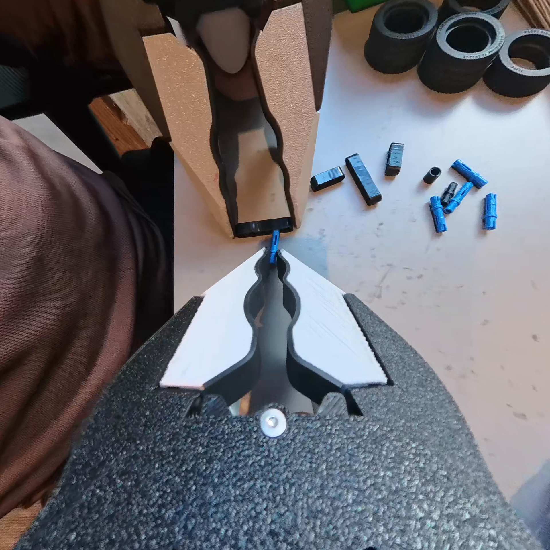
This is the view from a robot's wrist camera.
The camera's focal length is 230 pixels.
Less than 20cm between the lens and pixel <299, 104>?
Yes

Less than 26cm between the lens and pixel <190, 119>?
Yes

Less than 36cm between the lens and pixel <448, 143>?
Yes

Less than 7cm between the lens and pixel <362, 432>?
Yes

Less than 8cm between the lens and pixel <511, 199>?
No

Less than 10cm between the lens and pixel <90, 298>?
No

